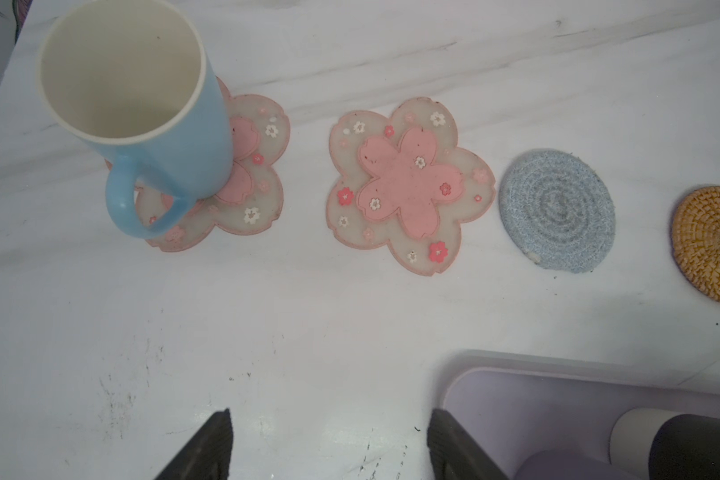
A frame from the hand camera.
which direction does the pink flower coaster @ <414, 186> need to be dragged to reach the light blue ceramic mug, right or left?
Left.

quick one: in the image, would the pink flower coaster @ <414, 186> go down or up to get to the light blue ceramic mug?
Up.

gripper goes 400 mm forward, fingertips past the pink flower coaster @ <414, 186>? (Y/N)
Y.

